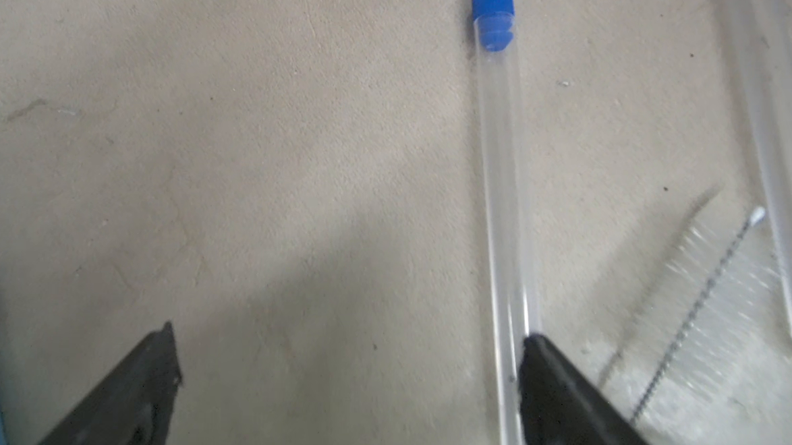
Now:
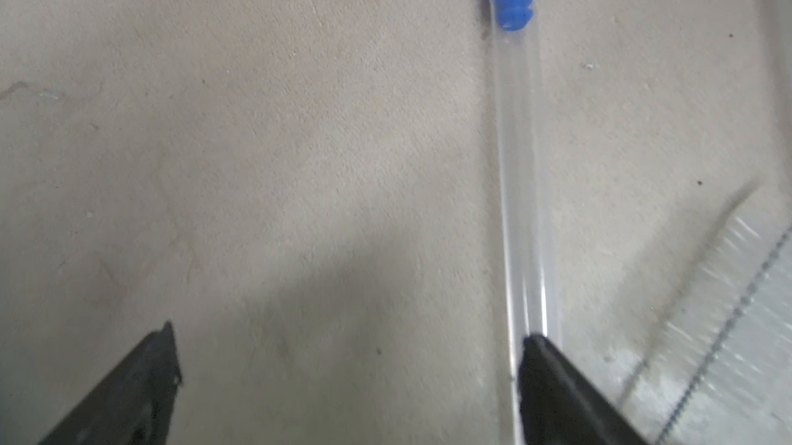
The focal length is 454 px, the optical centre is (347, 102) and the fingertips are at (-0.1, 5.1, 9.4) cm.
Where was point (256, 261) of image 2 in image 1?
[260, 265]
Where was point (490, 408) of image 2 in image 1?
[477, 399]
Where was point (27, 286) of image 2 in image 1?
[44, 290]
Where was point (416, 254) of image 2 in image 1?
[408, 256]
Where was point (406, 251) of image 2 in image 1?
[399, 254]
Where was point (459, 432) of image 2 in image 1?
[450, 421]
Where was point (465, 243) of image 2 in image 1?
[453, 246]
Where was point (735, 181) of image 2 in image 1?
[697, 187]
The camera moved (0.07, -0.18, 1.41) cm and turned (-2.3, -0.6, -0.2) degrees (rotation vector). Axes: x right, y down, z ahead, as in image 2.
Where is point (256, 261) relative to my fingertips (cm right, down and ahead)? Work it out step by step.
Same point in image 1: (260, 265)
Lens distortion: small, but non-square pixels can throw off triangulation
Depth by eye ≈ 15.1 cm
Right of the camera ≈ -3.0 cm
Down from the camera ≈ 5.0 cm
Offset = (right, down, depth) - fingertips = (-3.0, 5.0, 15.1) - (-0.1, 5.1, 9.4) = (-2.9, -0.1, 5.7) cm
Between the fingers? no
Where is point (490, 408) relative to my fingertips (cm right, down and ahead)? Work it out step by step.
Same point in image 1: (477, 399)
Lens distortion: small
With the camera's turn undone = (477, 399) rotated by (2.3, 0.6, 0.2) degrees = (478, 375)
Shift in y = 375 - 408 = -33 px
Pixels from centre = 375 - 102 = 273 px
Depth = (focal length * move down - pixels from centre * move ahead) / shift = (454 * (-0.18) - 273 * 1.41) / (-33) = (-81.72 - 384.93) / (-33) = -466.65 / (-33) = 14.1 cm
Right of the camera ≈ 4.5 cm
Down from the camera ≈ 8.9 cm
Offset = (right, down, depth) - fingertips = (4.5, 8.9, 14.1) - (-0.1, 5.1, 9.4) = (4.6, 3.8, 4.7) cm
Between the fingers? no
